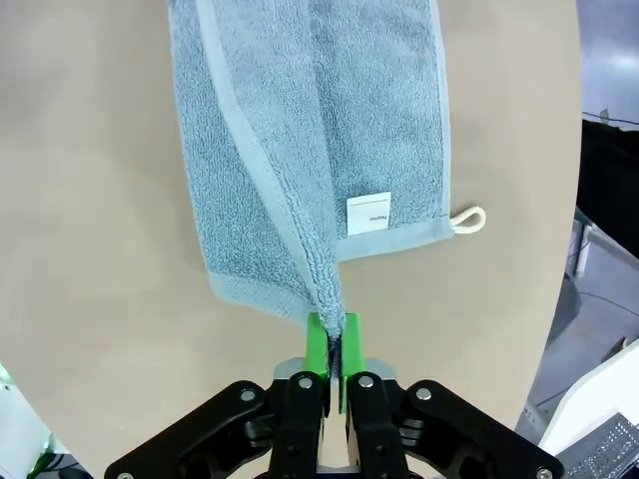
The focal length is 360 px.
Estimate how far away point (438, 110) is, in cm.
23.4
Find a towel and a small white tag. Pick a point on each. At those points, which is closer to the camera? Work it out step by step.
Towel: pixel (312, 102), depth ≈ 21.2 cm
Small white tag: pixel (366, 212), depth ≈ 25.4 cm
Comparison: 21.2 < 25.4
Closer: towel
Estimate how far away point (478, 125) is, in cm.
24.5
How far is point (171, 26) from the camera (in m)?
0.178
